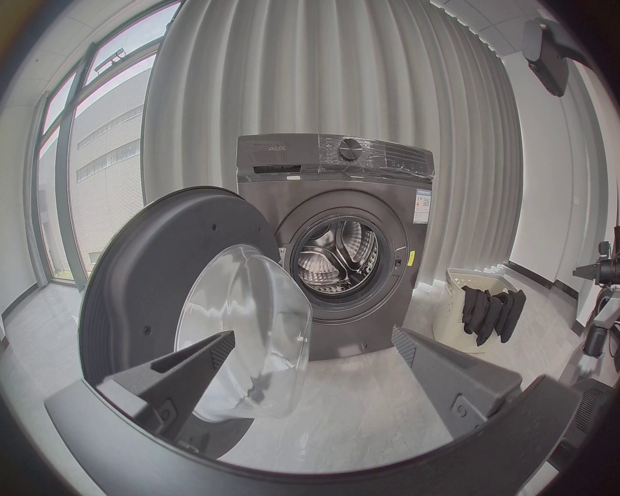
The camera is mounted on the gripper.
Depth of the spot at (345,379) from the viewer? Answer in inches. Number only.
22.1
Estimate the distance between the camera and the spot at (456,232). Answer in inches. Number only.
41.5
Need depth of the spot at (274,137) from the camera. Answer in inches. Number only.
14.6
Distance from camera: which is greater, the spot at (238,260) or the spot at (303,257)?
spot at (303,257)
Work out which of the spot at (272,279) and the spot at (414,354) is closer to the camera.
spot at (414,354)
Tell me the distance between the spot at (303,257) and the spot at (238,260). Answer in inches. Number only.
21.9
